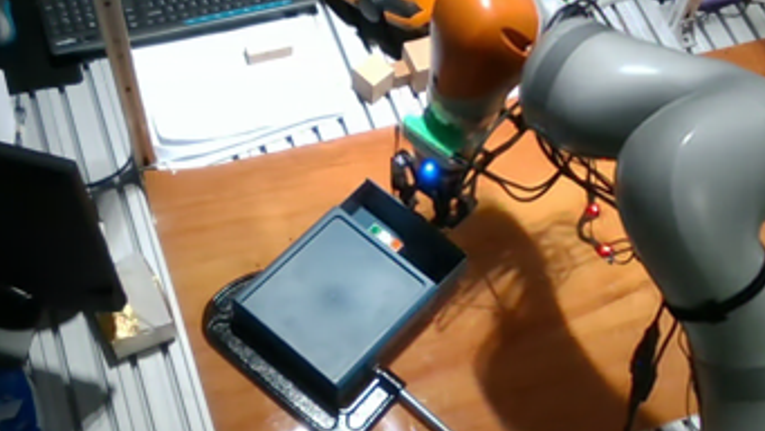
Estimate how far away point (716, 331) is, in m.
0.93
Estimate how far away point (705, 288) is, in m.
0.90
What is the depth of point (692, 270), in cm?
89.5
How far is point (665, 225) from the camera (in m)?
0.88
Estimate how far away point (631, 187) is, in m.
0.89
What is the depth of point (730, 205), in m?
0.87
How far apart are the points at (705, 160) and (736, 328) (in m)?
0.16
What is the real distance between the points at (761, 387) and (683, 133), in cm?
24.5
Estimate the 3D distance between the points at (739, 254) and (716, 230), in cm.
3.3
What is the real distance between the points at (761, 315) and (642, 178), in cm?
16.4
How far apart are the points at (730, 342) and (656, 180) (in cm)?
17.1
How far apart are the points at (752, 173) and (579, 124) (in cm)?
20.7
